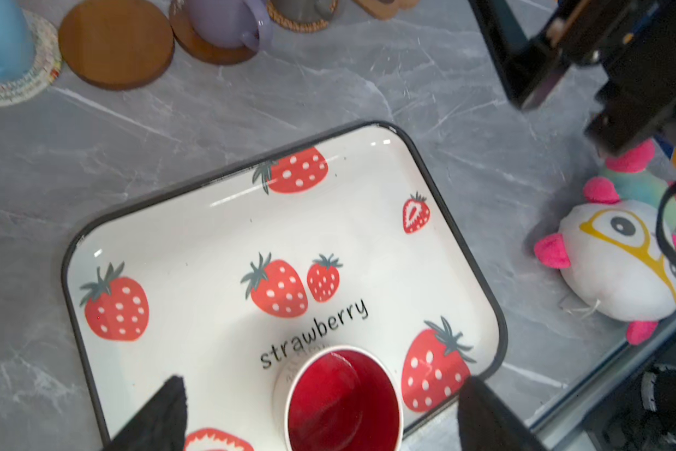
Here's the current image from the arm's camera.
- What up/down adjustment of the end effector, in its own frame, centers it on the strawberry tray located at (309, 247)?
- Down: 122mm
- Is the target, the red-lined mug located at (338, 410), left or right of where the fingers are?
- Right
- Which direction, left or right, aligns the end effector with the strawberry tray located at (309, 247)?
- Left
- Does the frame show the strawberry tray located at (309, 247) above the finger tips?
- Yes
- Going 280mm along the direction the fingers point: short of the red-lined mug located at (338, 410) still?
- No
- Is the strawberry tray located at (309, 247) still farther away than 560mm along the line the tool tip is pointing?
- No
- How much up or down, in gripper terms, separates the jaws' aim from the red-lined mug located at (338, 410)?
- Down: 213mm
